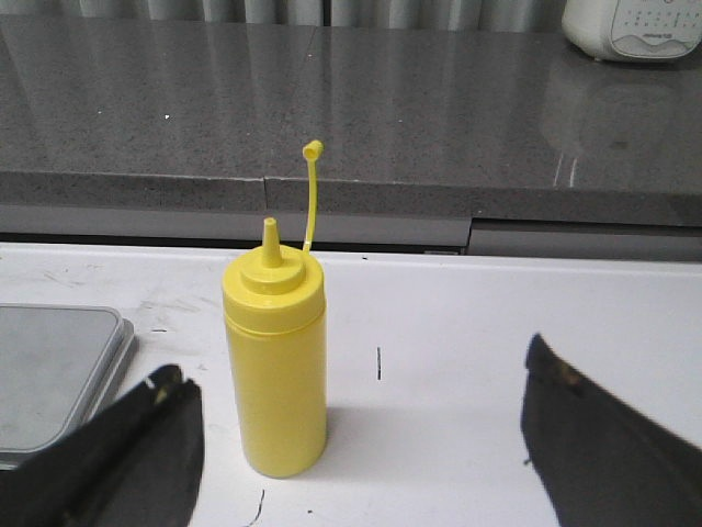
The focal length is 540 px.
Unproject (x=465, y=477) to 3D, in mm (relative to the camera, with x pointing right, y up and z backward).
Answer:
(85, -164, -394)

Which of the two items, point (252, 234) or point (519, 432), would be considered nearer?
point (519, 432)

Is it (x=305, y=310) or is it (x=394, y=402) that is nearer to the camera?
(x=305, y=310)

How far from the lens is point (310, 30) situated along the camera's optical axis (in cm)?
100.5

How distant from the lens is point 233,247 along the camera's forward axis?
2.017 ft

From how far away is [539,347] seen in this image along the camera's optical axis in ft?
0.35

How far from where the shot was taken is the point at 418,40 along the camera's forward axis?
0.97 meters

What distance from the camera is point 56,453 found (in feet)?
0.23

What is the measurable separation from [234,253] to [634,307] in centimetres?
42.3

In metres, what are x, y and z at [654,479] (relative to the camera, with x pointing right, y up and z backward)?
(0.041, -0.030, -0.073)

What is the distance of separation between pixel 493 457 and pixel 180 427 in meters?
0.37

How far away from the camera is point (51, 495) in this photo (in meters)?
0.06

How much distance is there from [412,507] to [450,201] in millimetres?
301

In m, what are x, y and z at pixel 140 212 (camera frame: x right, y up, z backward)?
(-0.223, 0.041, -0.585)

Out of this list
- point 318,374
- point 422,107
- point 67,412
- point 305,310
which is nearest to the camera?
point 305,310

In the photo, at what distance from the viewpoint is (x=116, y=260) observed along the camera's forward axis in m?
0.59

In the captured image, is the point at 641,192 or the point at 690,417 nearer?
the point at 690,417

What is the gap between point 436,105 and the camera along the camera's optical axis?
72.3cm

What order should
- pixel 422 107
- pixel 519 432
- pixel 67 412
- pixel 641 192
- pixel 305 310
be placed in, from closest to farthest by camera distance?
pixel 305 310 < pixel 67 412 < pixel 519 432 < pixel 641 192 < pixel 422 107

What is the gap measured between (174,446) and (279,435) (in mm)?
286

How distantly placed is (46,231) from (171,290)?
17.7 centimetres

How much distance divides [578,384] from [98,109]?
0.72 m

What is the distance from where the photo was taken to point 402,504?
1.235ft
